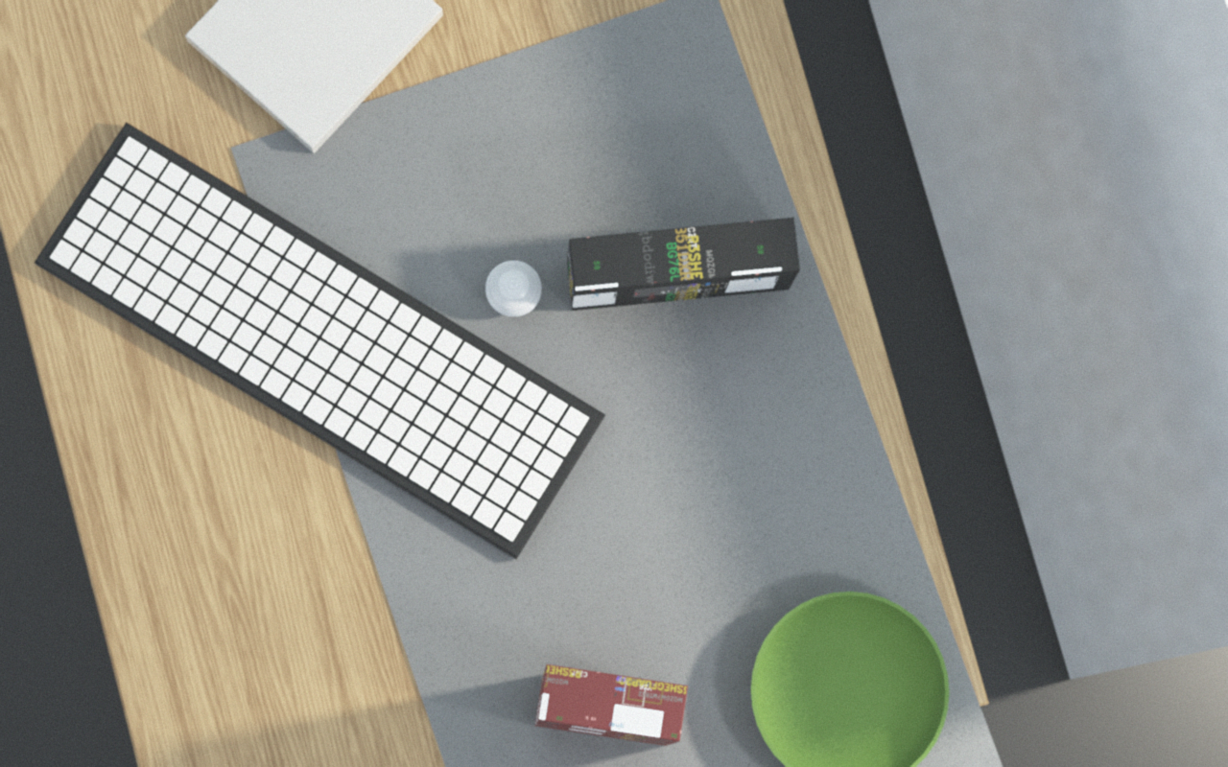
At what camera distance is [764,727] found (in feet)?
7.299

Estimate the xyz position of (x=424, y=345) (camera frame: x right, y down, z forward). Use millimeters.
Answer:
(-145, -29, 2274)

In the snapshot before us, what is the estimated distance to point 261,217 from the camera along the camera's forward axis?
7.491 feet

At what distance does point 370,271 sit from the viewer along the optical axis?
2.282m

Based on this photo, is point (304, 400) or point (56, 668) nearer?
point (304, 400)

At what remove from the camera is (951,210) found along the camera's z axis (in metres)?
3.107

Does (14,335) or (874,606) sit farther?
(14,335)

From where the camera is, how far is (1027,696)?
314.3 cm

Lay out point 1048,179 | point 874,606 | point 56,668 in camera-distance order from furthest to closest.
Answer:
1. point 56,668
2. point 1048,179
3. point 874,606

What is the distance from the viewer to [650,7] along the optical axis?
7.652ft

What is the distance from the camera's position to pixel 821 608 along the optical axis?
7.375 feet

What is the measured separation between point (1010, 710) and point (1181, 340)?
874 mm

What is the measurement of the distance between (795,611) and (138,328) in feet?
1.799

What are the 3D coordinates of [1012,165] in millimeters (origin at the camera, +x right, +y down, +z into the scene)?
(372, -204, 2772)

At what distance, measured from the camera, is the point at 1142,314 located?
2.453 m

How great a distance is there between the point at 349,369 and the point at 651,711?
380 mm

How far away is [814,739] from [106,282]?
2.107ft
